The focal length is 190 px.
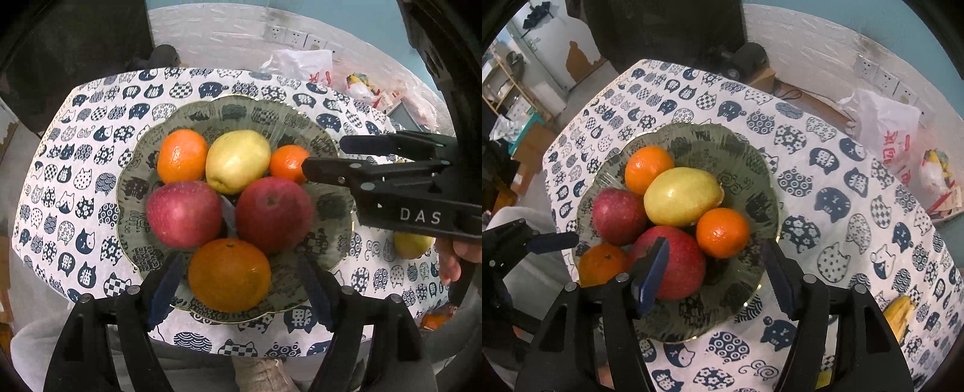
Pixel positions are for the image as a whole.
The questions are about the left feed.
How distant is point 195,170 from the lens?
0.179m

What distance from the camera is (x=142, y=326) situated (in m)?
0.052

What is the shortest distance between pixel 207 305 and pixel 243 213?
82 millimetres

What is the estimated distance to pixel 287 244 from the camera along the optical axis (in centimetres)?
15.2

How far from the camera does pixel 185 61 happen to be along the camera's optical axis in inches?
26.19

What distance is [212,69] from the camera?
0.256 metres

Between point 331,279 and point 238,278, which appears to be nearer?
point 331,279

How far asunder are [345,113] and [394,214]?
0.278 meters

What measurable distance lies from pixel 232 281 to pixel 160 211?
0.258ft

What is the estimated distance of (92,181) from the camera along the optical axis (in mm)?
213

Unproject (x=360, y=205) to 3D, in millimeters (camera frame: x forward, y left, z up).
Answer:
(73, -56, -1)

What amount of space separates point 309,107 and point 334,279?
10.36 inches

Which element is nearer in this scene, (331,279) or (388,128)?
(331,279)

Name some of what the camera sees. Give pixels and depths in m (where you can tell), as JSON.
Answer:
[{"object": "small orange", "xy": [286, 163], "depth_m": 0.180}, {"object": "patterned green plate", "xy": [328, 210], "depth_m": 0.199}, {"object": "yellow-green pear", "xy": [237, 161], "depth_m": 0.167}, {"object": "green pear", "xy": [412, 246]}, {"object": "cat-print cloth", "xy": [90, 168], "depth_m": 0.218}]

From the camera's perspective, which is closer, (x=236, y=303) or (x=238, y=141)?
(x=236, y=303)

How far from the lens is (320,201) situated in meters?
0.205

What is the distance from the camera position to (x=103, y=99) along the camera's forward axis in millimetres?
249

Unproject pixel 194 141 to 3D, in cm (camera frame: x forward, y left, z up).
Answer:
(17.9, 4.6, 6.4)
